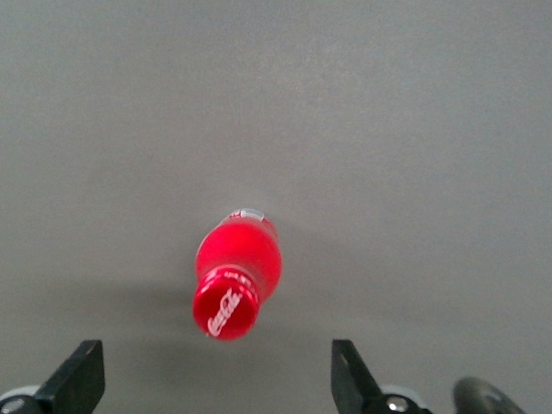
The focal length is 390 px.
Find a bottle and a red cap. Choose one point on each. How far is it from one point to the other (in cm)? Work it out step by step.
Bottle: at (238, 262), depth ~ 16.7 cm
Red cap: at (227, 302), depth ~ 14.8 cm
Offset in the image plane ~ 1.4 cm
Depth offset = 16.7 - 14.8 = 1.9 cm
Distance = sqrt(offset in the image plane**2 + depth offset**2) = sqrt(1.4**2 + 1.9**2) = 2.4 cm
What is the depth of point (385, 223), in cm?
33.0
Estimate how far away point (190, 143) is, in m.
0.332
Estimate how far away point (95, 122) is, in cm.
33.4
